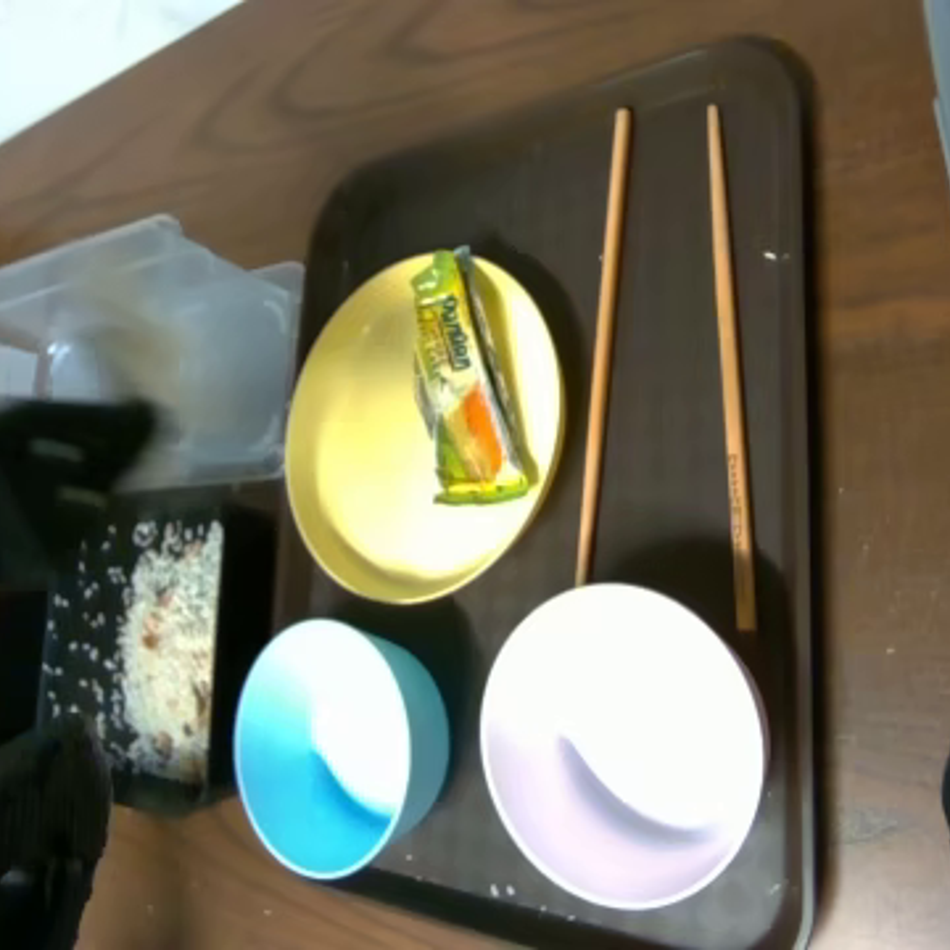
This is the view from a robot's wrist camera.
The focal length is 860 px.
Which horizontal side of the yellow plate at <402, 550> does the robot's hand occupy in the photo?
right

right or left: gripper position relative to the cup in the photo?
right

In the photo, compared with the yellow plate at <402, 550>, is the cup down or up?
down

